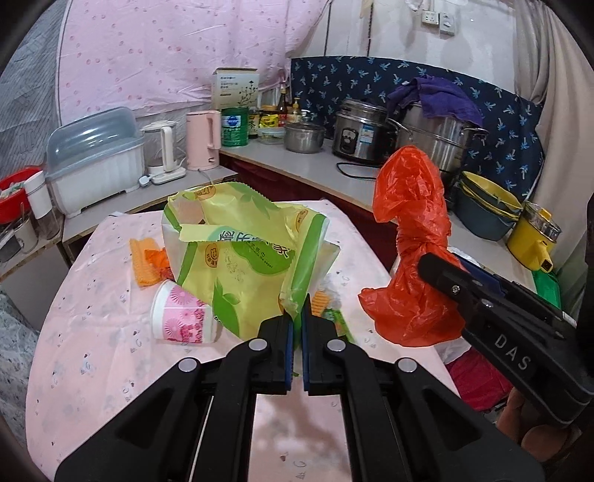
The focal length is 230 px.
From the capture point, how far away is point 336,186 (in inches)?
25.72

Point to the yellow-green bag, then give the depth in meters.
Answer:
(241, 256), 0.130 meters

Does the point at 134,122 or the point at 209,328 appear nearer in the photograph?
the point at 209,328

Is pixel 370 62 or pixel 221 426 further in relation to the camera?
pixel 370 62

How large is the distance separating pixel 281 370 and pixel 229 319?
0.077 meters

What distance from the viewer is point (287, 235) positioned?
4.98 inches

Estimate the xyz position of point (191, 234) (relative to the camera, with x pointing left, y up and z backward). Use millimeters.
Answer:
(65, 3, -129)

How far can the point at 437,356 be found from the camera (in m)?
0.261

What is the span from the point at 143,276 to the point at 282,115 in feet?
3.653

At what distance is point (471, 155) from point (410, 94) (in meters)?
0.508

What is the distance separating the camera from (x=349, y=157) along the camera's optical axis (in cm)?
88.6

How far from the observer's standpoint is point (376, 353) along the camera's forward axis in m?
0.271

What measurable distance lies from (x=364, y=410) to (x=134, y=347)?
32.4 cm

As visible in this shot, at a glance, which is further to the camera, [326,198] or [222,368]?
[326,198]

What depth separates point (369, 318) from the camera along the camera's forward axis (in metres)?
0.320

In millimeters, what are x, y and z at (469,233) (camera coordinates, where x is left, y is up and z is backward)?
(-504, 21, -531)

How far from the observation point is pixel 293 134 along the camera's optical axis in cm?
88.4

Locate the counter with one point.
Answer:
(93, 352)

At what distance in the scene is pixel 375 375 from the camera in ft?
0.198
